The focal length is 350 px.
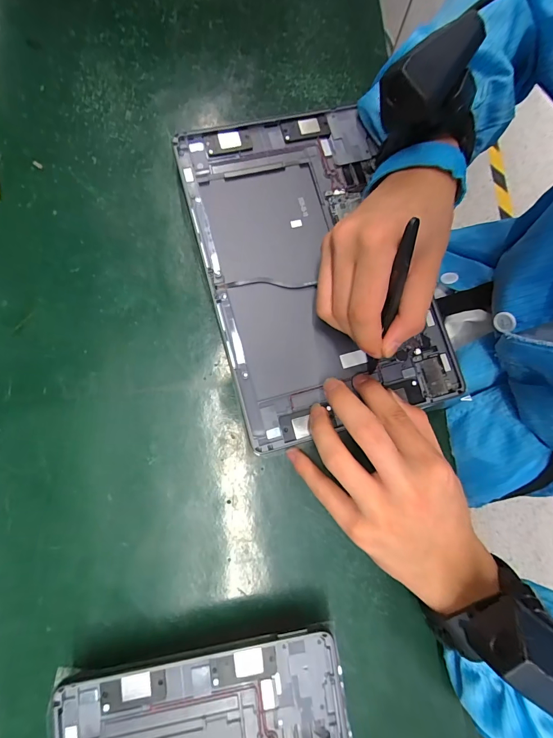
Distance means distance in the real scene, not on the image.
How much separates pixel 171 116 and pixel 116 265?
0.459 ft

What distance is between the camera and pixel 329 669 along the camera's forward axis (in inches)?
8.47

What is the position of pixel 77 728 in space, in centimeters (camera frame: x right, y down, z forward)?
(-11.7, 21.1, 20.3)

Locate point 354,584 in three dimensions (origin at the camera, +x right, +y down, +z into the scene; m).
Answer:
(0.057, 0.157, 0.252)

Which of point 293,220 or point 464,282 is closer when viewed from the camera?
point 293,220

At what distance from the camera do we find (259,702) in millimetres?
212

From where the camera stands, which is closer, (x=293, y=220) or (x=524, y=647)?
(x=524, y=647)

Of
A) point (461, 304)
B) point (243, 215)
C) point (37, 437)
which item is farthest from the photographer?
point (461, 304)

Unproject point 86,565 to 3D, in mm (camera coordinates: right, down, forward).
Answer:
(-130, 133, 235)

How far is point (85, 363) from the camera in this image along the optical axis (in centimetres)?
25.5

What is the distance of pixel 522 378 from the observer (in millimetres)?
317

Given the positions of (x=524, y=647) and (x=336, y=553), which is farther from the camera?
(x=336, y=553)

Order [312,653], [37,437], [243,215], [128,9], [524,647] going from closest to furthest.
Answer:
[524,647]
[312,653]
[37,437]
[243,215]
[128,9]

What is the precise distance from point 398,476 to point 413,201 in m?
0.160

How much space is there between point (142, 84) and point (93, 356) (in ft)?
0.773

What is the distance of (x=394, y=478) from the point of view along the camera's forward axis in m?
0.193

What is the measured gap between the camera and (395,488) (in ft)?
0.636

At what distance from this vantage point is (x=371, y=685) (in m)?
0.238

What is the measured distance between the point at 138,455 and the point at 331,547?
15.6 cm

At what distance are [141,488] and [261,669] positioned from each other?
0.447ft

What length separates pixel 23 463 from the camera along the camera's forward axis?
9.40 inches

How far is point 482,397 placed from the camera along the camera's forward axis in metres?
0.367

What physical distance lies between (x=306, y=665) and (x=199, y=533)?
0.342ft
